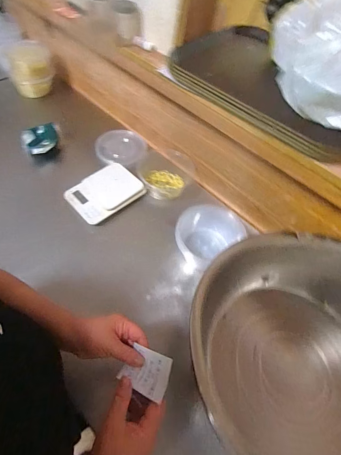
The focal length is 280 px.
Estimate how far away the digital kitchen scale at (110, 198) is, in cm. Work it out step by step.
Endpoints: (77, 213), (134, 175)
True span ≈ 19.5 cm
Span in pixels = sqrt((134 - 77)^2 + (213 - 175)^2) = 69 px
Distance = focal length * true span / span in pixels = 280 * 19.5 / 69 = 79.1 cm
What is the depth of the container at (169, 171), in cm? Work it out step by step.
Endpoints: (136, 171), (195, 171)
True span ≈ 18.3 cm
Span in pixels = 195 - 136 = 59 px
Distance = focal length * true span / span in pixels = 280 * 18.3 / 59 = 86.8 cm
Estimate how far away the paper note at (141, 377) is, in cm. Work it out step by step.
Endpoints: (120, 370), (165, 392)
True span ≈ 7.1 cm
Span in pixels = sqrt((165 - 120)^2 + (392 - 370)^2) = 50 px
Distance = focal length * true span / span in pixels = 280 * 7.1 / 50 = 39.8 cm
